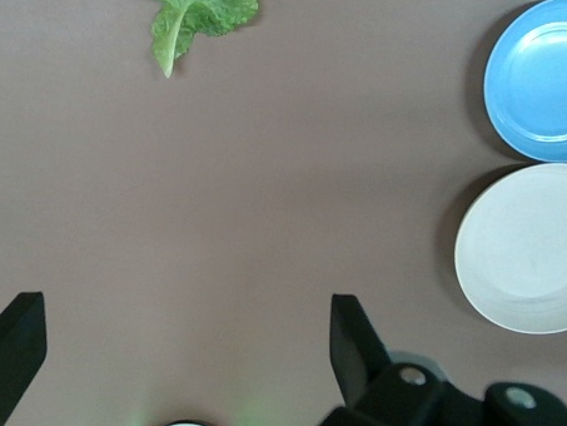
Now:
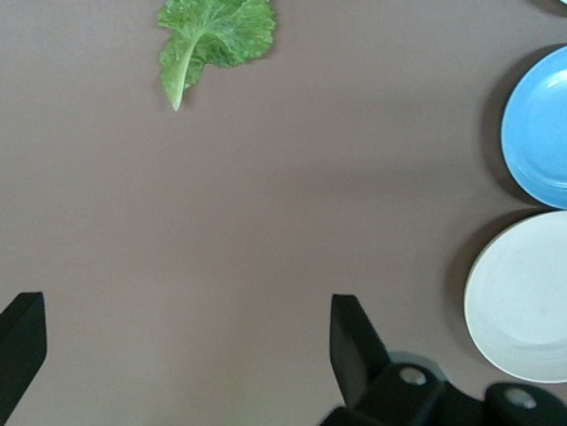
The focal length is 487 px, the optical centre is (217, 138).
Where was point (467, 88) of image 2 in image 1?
[449, 47]
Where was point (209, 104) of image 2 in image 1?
[200, 72]
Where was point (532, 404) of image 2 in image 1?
on the gripper
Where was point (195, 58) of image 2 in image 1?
[185, 27]
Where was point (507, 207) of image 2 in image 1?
[494, 163]
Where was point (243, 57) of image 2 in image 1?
[230, 23]
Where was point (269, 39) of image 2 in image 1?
[255, 6]
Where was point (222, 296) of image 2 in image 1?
[219, 259]
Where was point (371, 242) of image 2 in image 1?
[362, 202]
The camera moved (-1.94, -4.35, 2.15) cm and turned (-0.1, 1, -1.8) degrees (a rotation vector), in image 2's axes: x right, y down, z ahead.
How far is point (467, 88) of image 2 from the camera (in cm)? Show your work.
In image 1: (449, 47)
Lens distortion: small
Without the rotation = (449, 47) rotated by (0.1, -1, 1.8) degrees = (441, 54)
Shift in y = 54 - 88 = -34 px
Pixels from centre = 54 - 138 = -84 px
Depth = (focal length * move down - pixels from centre * move ahead) / shift = (487 * (-4.35) - (-84) * 2.15) / (-34) = (-2118.45 - (-180.6)) / (-34) = -1937.85 / (-34) = 57.0 cm
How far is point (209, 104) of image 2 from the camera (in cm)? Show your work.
In image 1: (200, 72)
Lens distortion: small
Without the rotation = (200, 72) rotated by (0.1, -1, 1.8) degrees = (194, 70)
Shift in y = 70 - 104 = -34 px
Pixels from centre = 70 - 138 = -68 px
Depth = (focal length * move down - pixels from centre * move ahead) / shift = (487 * (-4.35) - (-68) * 2.15) / (-34) = (-2118.45 - (-146.2)) / (-34) = -1972.25 / (-34) = 58.0 cm
